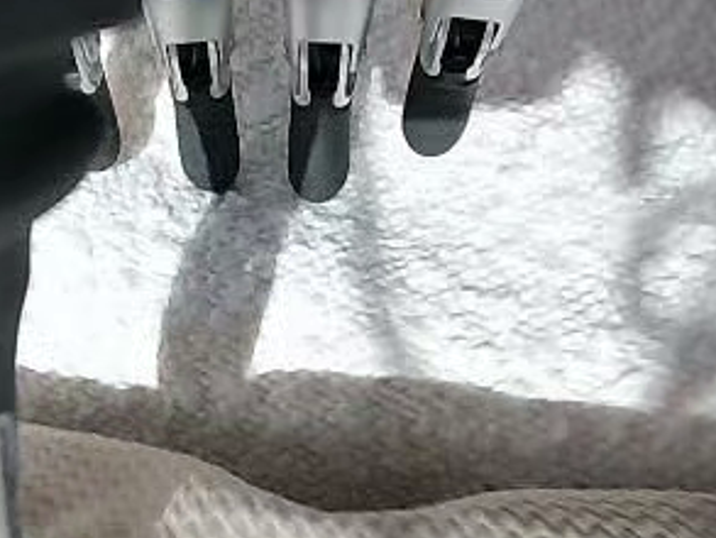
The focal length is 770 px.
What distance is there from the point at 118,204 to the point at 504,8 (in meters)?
0.098

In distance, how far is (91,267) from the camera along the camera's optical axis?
0.183 metres

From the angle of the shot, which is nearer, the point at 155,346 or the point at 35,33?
the point at 35,33

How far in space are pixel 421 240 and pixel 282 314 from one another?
0.036 metres

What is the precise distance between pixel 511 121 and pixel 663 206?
3.7 centimetres

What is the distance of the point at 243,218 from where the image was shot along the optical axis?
0.187 m

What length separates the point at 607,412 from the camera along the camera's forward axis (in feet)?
0.576

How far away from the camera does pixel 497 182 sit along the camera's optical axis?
0.613 feet

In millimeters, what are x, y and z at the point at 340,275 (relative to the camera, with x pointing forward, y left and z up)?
(186, 4, -2)

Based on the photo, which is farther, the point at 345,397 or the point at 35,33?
the point at 345,397

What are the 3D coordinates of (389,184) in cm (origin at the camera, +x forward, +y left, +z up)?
(18.8, -0.7, 1.9)

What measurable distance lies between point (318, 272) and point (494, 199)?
4.2 cm

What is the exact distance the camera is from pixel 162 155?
0.188 m

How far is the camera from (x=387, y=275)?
0.610 ft

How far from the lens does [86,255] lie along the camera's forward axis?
184 mm

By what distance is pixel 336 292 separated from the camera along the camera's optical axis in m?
0.186

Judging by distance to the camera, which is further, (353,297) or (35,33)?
(353,297)

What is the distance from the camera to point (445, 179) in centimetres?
18.7

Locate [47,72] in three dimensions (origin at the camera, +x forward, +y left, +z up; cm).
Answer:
(5.5, 2.2, 1.4)

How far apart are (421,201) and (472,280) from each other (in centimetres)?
2.2
